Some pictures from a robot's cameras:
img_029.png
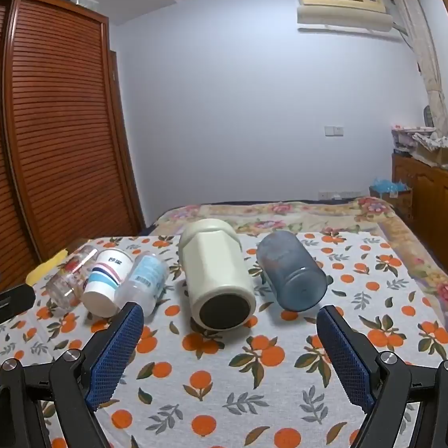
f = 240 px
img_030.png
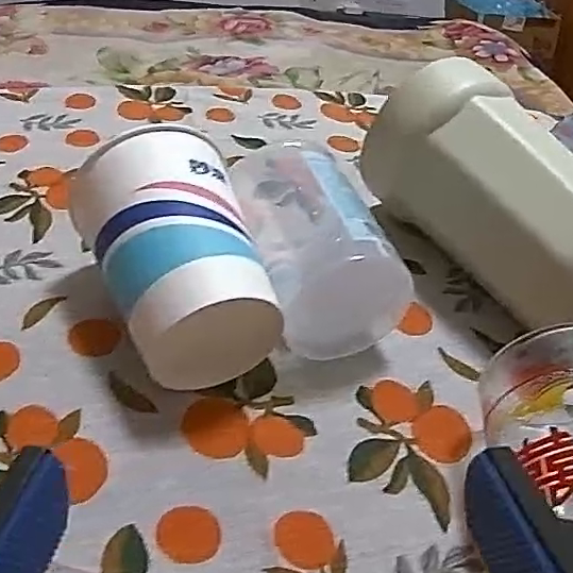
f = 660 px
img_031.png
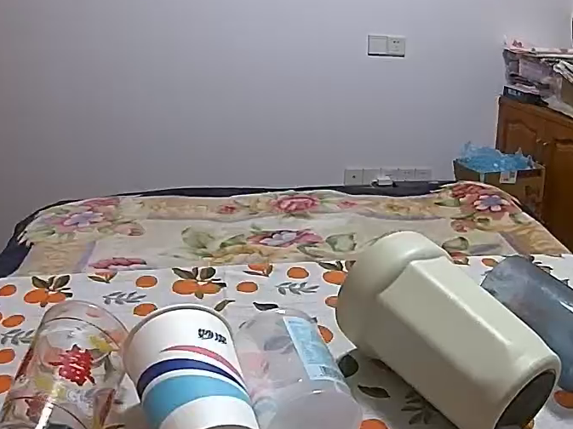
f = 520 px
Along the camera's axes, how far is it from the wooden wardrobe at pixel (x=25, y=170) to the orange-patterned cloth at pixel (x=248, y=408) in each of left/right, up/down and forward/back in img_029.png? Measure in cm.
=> right: 77.2, down: 40.0, back: 47.2
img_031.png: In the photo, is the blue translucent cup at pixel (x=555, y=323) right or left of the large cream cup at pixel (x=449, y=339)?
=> right
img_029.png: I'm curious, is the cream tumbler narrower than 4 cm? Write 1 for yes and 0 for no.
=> 0
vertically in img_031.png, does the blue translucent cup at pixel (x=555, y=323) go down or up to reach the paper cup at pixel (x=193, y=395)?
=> down
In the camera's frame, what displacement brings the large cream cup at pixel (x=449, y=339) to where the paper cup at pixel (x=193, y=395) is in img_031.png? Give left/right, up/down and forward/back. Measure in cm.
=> left: 13.5, down: 2.3, back: 3.2
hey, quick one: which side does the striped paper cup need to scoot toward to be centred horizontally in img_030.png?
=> right
